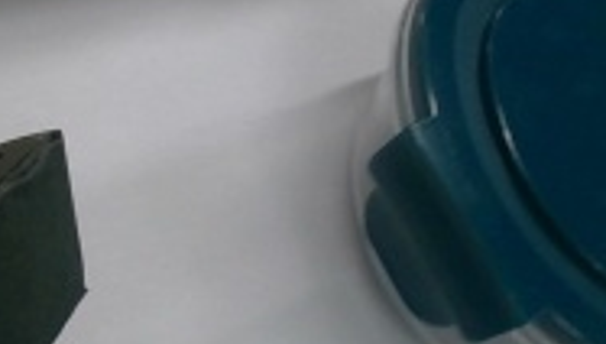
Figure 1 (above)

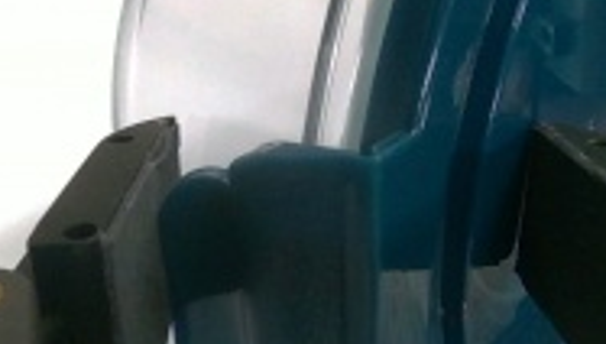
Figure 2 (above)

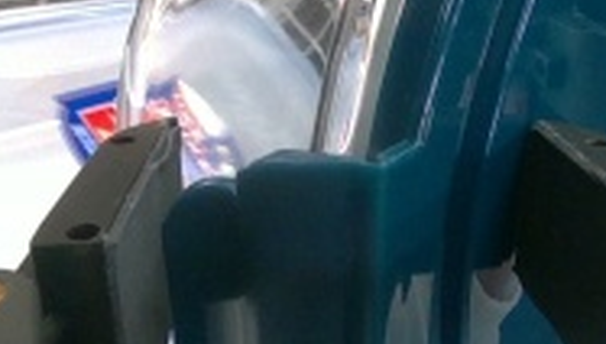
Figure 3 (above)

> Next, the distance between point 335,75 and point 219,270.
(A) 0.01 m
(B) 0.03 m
B
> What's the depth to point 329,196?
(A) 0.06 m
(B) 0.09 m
B
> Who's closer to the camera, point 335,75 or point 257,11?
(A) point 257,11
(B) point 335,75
B
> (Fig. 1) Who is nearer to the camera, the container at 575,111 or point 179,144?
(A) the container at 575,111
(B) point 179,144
A
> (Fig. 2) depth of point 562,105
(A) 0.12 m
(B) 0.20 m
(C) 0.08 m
A
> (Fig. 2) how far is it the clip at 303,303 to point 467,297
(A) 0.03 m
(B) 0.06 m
A
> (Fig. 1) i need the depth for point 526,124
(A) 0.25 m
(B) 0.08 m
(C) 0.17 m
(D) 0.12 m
C
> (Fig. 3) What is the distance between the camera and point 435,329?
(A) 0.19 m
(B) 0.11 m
B
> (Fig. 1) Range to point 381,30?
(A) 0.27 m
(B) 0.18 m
A
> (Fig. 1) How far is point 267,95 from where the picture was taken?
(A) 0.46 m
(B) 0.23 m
B
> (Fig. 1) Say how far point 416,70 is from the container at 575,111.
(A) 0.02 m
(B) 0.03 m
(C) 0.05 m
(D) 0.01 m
C
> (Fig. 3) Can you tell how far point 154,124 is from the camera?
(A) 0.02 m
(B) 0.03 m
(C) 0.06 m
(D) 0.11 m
D
